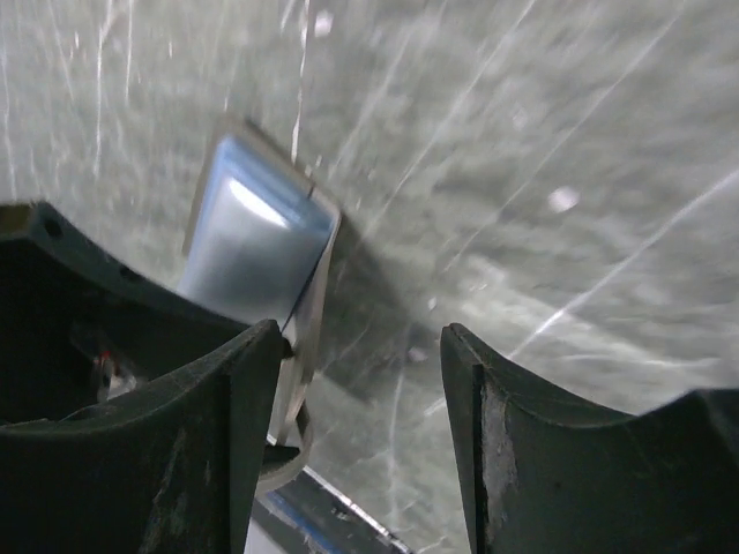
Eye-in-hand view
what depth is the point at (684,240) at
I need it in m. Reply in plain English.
From where the picture was taken, the point at (684,240) is about 0.13 m away.
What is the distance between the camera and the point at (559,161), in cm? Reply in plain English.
The camera sees the point at (559,161) at a depth of 14 cm.
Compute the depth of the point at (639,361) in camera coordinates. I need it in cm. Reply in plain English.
The camera sees the point at (639,361) at a depth of 15 cm.
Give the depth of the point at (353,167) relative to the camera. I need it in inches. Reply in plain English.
Seen from the camera, the point at (353,167) lies at a depth of 7 in.
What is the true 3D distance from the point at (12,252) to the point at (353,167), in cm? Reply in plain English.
Taking depth into account, the point at (12,252) and the point at (353,167) are 12 cm apart.
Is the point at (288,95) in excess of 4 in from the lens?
Yes.
